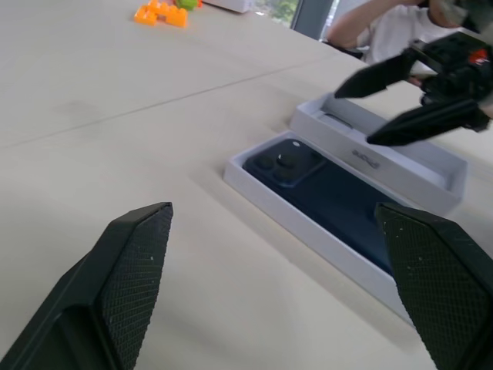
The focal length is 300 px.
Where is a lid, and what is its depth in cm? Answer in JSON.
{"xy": [420, 165], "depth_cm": 31.5}
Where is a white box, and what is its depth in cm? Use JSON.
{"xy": [266, 196], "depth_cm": 20.9}
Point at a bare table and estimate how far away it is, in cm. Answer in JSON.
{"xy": [93, 116], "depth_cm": 25.5}
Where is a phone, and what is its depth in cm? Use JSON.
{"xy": [327, 196], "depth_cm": 21.9}
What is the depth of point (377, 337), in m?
0.160
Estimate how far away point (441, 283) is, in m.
0.068
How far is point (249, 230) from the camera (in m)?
0.200
